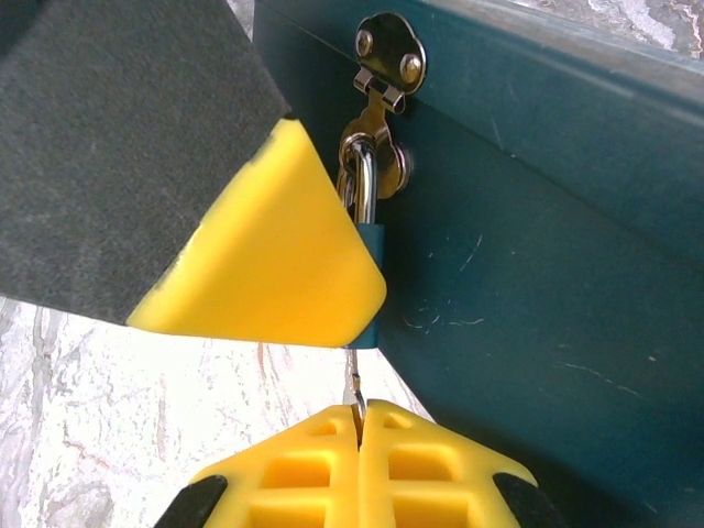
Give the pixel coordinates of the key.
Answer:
(354, 387)

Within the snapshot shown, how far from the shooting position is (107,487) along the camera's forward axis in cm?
19.8

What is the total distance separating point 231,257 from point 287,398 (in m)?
0.15

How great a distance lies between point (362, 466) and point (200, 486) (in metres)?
0.02

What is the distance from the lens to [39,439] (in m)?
0.23

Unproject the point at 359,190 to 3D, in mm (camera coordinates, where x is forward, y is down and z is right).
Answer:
(88, -15, 1)

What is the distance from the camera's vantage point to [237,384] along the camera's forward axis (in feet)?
0.67

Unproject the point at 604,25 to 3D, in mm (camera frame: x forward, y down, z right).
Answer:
(254, -143, 150)

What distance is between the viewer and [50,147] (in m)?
0.05

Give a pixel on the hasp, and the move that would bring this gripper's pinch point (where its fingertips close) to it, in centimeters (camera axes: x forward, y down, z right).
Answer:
(385, 54), offset (-1.6, -7.3, 0.5)

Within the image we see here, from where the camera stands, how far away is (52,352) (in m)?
0.26

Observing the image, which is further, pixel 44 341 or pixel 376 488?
pixel 44 341

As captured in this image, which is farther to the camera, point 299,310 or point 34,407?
point 34,407

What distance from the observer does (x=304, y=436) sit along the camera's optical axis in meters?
0.08

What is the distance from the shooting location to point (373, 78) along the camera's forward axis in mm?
82

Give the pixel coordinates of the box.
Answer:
(528, 275)

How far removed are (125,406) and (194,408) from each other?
0.04 meters

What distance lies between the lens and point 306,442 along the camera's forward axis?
0.07 m

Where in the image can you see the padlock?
[373,252]

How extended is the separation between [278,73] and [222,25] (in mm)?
71

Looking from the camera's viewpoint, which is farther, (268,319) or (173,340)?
(173,340)
